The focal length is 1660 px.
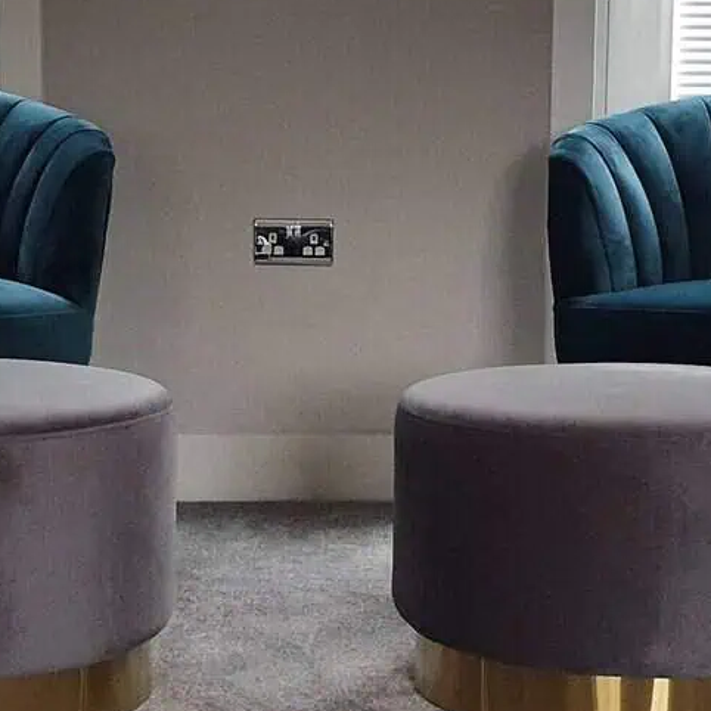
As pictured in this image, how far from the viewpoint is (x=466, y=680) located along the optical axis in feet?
6.46

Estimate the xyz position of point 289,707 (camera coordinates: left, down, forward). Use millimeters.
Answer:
(81, 434, 2043)

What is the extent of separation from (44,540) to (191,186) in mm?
1762

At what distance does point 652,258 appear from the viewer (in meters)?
3.15

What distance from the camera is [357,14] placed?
11.3 feet

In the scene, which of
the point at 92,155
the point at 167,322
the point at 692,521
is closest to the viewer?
the point at 692,521

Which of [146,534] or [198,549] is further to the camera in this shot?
[198,549]

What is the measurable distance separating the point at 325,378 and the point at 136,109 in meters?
0.69

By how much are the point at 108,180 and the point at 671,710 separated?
5.07ft

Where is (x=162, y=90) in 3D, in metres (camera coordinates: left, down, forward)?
(0.40, -0.55, 3.44)

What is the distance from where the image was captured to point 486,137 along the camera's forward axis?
347 centimetres

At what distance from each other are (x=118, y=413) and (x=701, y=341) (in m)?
1.25

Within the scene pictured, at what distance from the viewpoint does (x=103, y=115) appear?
3.45 meters

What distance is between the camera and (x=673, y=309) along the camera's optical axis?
281cm

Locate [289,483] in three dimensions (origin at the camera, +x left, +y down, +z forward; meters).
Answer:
(0.14, 0.27, 3.50)

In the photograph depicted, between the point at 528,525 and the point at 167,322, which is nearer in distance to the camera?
the point at 528,525

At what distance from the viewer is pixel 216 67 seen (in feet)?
11.3

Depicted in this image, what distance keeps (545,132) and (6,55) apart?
1.13 metres

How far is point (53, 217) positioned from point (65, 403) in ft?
3.69

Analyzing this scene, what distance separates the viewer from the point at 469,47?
3453 mm

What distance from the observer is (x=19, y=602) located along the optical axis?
176 cm

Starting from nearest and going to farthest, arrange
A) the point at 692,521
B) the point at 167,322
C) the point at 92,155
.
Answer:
the point at 692,521
the point at 92,155
the point at 167,322

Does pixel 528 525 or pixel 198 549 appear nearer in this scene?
pixel 528 525
